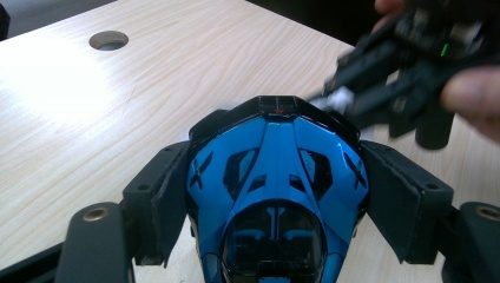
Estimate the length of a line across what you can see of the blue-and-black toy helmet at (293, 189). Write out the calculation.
True size ≈ 5.7 cm
Endpoints: (186, 189), (367, 189)
Apparent size = 367 - 186 = 181 px
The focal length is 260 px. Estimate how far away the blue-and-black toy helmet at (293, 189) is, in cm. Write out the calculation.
Distance = focal length · true size / apparent size = 260 · 5.7 / 181 = 8.2 cm
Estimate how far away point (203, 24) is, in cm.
40.4
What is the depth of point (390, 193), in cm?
7.4
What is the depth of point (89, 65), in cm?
31.2
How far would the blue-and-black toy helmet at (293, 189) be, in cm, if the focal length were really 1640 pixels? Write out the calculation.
Distance = focal length · true size / apparent size = 1640 · 5.7 / 181 = 51.6 cm
